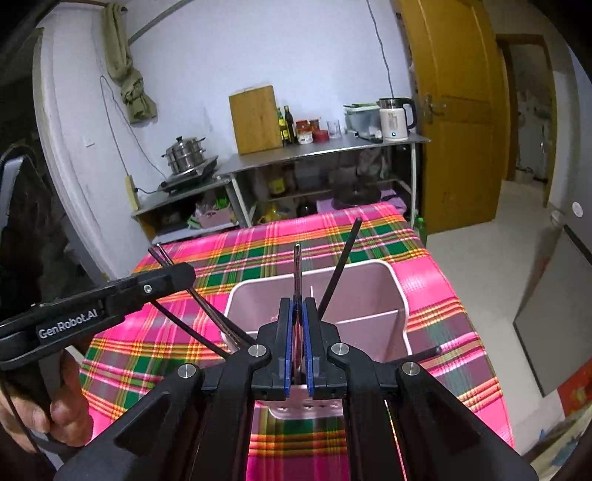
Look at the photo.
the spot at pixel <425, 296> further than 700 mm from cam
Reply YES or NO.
NO
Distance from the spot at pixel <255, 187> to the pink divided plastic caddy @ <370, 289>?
1388 mm
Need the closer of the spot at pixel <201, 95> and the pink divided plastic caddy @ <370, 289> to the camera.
the pink divided plastic caddy @ <370, 289>
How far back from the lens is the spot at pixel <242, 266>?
464 mm
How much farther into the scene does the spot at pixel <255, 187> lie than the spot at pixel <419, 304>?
1184 mm
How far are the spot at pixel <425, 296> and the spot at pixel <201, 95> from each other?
1707 mm
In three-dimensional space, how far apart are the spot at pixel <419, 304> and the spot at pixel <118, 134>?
1754 mm
